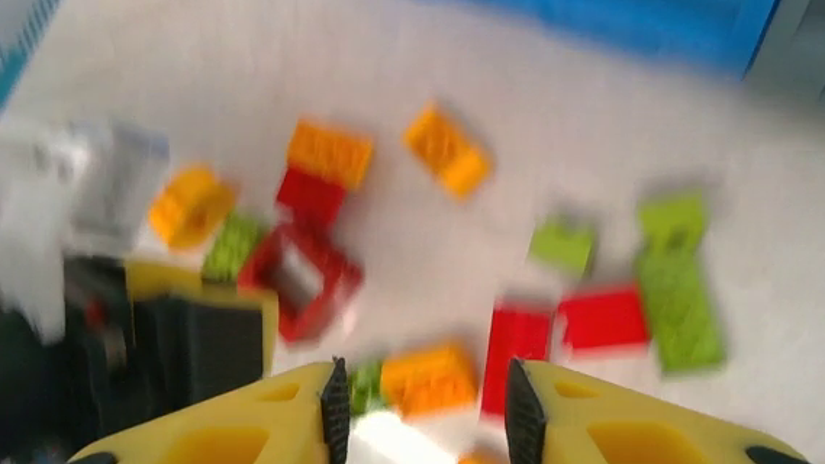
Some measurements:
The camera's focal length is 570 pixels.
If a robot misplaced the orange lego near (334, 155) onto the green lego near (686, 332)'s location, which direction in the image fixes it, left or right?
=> left
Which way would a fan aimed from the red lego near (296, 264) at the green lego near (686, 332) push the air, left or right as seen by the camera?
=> right
